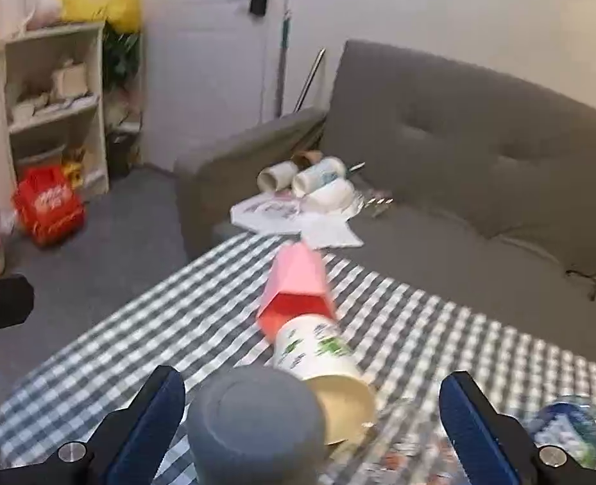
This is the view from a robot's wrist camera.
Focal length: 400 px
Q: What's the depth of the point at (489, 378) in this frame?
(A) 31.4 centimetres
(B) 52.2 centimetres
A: A
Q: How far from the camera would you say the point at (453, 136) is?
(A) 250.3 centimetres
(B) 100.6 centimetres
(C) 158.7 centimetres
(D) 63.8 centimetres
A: B
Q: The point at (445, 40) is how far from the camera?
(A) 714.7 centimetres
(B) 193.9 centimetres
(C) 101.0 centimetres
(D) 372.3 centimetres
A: C
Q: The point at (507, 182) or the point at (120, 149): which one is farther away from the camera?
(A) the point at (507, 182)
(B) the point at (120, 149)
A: B
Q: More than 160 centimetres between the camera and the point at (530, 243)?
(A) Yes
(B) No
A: B
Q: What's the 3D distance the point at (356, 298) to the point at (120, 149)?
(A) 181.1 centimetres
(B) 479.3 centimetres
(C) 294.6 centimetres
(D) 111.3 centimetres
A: A
